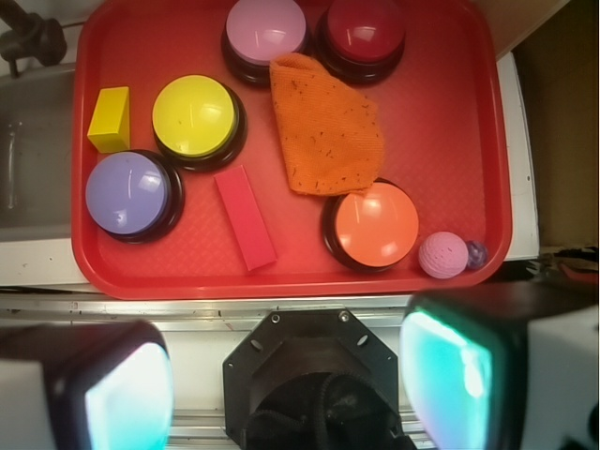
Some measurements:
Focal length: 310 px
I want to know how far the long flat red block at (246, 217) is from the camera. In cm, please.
Its depth is about 27.7 cm.
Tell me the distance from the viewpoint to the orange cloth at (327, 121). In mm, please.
About 266 mm from the camera.
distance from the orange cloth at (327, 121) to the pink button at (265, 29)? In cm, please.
That's roughly 10.0 cm.
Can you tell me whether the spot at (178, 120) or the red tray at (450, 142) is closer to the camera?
the spot at (178, 120)
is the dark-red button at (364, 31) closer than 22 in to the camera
yes
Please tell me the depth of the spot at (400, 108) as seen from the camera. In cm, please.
Close to 30.2 cm.
